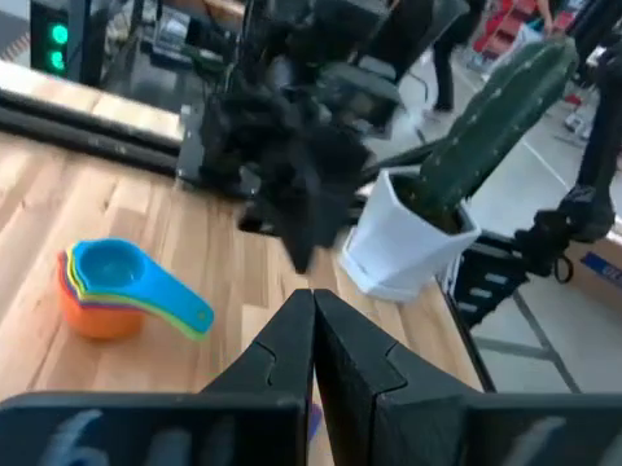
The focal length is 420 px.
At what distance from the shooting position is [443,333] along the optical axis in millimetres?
593

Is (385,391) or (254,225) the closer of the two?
(385,391)

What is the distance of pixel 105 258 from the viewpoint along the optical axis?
14.21 inches

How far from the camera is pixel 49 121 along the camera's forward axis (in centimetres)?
55.5

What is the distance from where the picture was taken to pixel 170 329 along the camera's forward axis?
41.8 cm

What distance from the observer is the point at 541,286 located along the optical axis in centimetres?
269.2

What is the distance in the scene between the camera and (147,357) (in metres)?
0.39

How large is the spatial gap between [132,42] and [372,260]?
249.7 cm

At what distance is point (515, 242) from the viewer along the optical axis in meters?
0.85

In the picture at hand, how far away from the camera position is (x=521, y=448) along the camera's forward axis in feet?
0.12

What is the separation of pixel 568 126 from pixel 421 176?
22.298ft

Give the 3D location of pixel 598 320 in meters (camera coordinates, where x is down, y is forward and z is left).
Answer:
(0.530, 2.659, -1.732)

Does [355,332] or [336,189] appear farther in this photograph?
[336,189]

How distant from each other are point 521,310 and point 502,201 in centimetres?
124.1

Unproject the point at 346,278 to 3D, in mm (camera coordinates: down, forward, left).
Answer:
(64, 591, -48)

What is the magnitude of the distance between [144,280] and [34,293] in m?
0.13

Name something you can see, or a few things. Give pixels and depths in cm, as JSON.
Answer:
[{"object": "orange cup", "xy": [92, 312], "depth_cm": 34.3}, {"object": "blue cup", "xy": [136, 280], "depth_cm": 35.3}]

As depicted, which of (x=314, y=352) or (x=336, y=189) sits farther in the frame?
(x=336, y=189)
